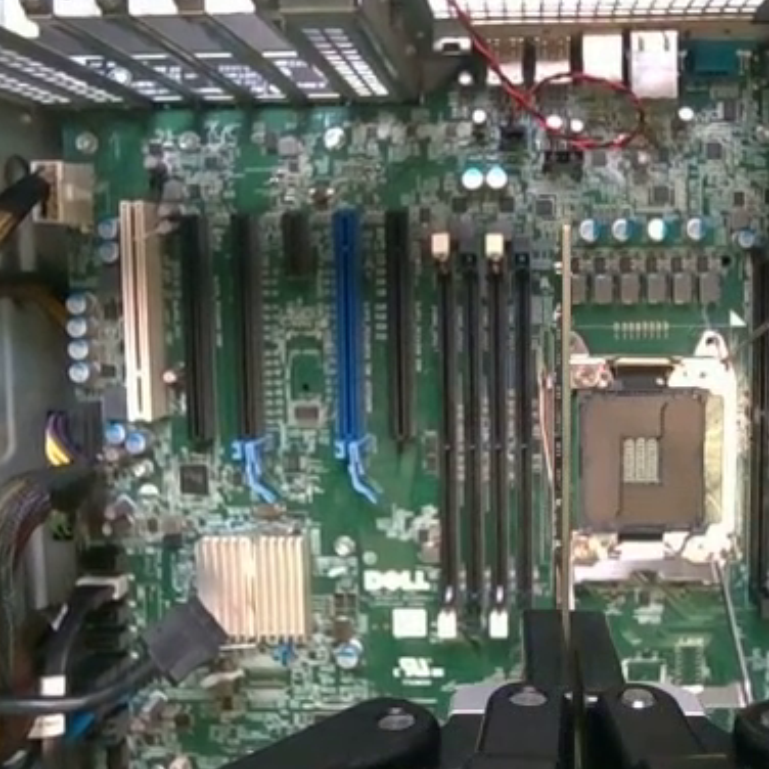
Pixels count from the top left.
depth to the heatsink near (254, 577) - 13.0 inches
estimated width of the heatsink near (254, 577) - 1.8 inches
